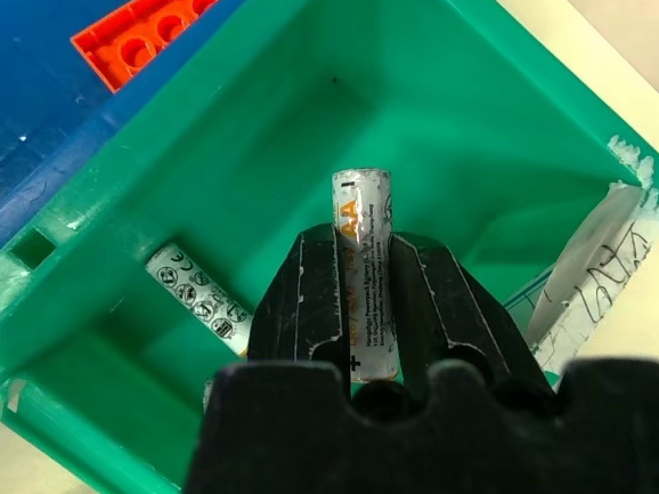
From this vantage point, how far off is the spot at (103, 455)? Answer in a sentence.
I'd say 11.7 centimeters.
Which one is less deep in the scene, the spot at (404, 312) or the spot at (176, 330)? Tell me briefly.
Closer: the spot at (404, 312)
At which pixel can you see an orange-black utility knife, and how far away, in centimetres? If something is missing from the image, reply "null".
null
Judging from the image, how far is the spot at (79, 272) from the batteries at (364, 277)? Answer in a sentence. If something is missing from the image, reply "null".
My estimate is 6.8 centimeters.
